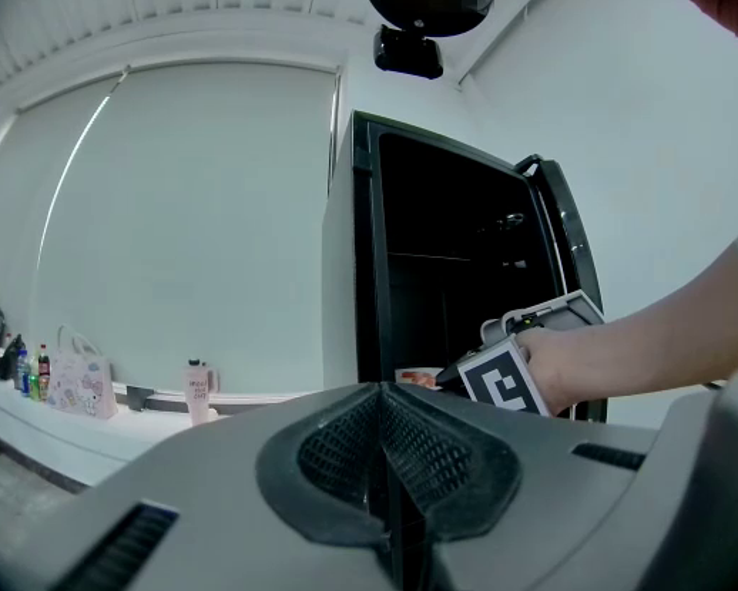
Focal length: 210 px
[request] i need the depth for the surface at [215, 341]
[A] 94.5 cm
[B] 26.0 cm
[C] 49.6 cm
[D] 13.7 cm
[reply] A
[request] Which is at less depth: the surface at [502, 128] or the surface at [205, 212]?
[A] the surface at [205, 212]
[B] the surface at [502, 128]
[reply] A
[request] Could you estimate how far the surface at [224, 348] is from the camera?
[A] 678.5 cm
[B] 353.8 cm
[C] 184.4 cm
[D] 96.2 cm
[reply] D
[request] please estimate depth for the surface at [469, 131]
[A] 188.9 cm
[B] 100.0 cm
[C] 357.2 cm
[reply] B
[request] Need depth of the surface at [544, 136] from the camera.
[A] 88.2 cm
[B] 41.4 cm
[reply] A
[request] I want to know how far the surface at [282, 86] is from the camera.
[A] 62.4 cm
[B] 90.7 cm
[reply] B
